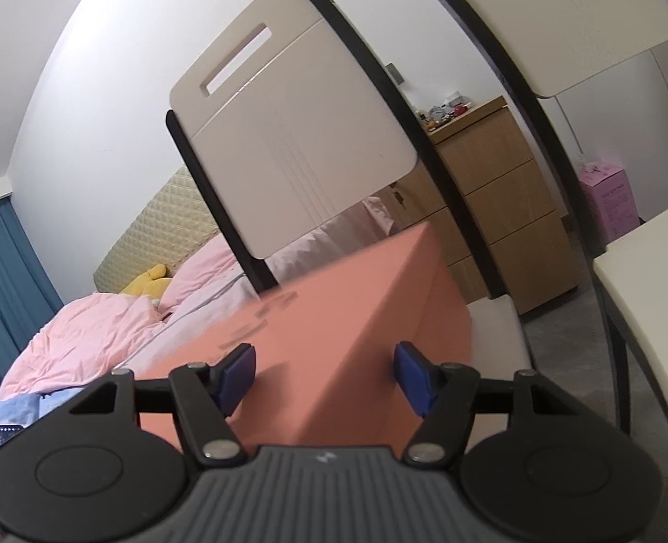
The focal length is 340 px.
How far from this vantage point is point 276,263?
0.633 meters

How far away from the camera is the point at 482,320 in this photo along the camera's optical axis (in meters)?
0.366

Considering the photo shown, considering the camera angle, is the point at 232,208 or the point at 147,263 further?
the point at 147,263

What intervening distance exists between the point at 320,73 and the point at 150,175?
146.3cm

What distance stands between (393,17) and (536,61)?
3.183 ft

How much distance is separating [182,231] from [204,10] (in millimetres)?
1023

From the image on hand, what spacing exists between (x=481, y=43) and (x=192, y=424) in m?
0.413

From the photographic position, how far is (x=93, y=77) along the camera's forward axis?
1400 mm

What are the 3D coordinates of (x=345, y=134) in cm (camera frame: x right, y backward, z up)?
(1.5, -40.1, 16.6)

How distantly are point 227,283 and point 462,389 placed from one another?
0.544m

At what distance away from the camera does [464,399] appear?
0.075 meters

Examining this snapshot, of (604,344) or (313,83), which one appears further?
(604,344)

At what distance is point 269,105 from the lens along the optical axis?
1.398 feet

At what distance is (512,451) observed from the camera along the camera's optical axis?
0.052m

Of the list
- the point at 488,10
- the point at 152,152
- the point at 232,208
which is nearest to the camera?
the point at 488,10

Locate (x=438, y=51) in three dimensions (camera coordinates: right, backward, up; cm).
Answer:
(36.9, -99.2, 75.7)

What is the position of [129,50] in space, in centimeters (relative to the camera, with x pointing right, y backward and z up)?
(-103.9, -128.6, 113.6)

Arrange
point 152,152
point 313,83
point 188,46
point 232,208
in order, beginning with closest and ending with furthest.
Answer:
point 313,83
point 232,208
point 188,46
point 152,152

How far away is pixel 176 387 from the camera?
0.263ft

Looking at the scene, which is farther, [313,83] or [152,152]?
[152,152]

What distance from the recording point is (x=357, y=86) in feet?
1.223

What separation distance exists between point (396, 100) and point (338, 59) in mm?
92

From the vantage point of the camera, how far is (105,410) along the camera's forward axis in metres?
0.071
